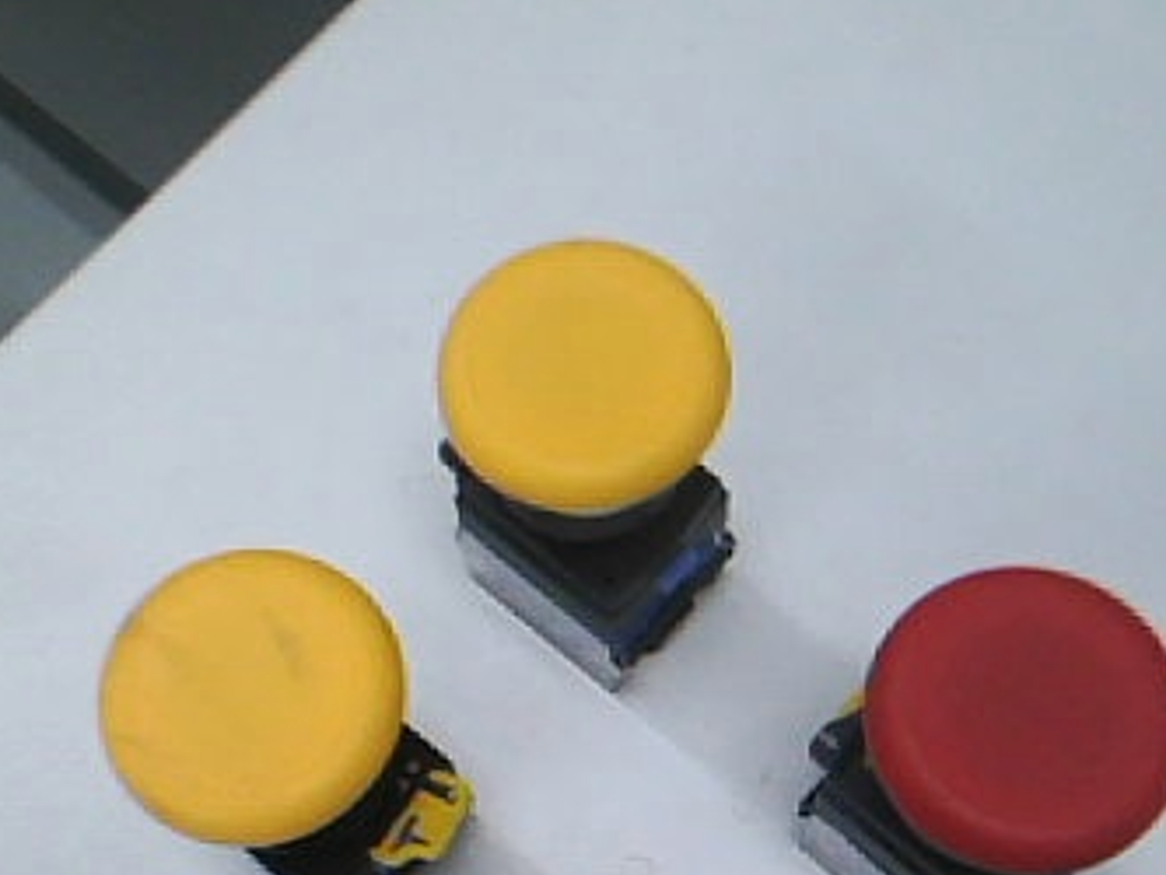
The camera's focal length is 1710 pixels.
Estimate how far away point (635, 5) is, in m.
0.334
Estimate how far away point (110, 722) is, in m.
0.212
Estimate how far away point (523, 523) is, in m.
0.255
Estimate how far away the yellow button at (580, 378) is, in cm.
22.3
